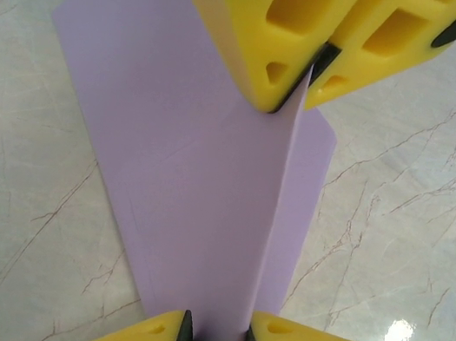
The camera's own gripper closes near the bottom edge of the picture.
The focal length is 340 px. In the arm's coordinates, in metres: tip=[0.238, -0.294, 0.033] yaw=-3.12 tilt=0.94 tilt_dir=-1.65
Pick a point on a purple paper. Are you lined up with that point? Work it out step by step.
Purple paper: pixel (213, 180)
Spot straight below the gripper: (216, 329)
Offset right in the picture ~ 0.000 m
Offset up in the picture ~ 0.048 m
Picture right, in the arm's axes = (cos(yaw), sin(yaw)) = (cos(-3.12), sin(-3.12)) = (-1.000, -0.022)
Picture up, in the arm's axes = (-sin(yaw), cos(yaw)) = (0.022, -1.000)
Move = offset right * picture right + offset up * picture up = 0.000 * (-1.000, -0.022) + 0.048 * (0.022, -1.000) = (0.001, -0.048) m
Goal = tip + move = (0.238, -0.294) + (0.001, -0.048) = (0.239, -0.342) m
Length of the move = sqrt(0.001**2 + (-0.048)**2) = 0.048 m
Lined up (within 0.02 m)? 0.048 >= 0.02, so no
